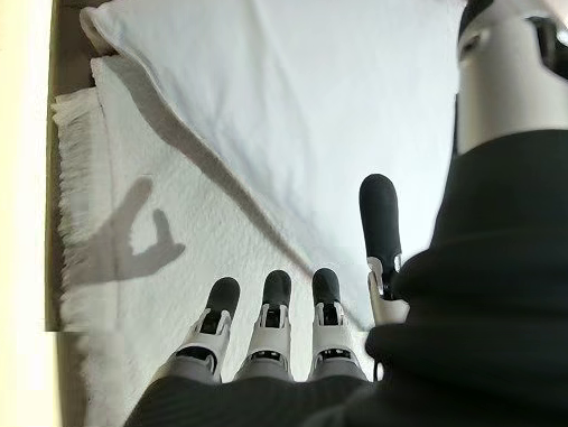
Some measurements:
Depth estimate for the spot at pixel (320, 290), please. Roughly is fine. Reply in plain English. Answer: 133 millimeters.
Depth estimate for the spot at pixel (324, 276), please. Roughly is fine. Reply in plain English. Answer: 140 millimeters.
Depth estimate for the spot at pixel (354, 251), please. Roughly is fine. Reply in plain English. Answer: 322 millimeters.
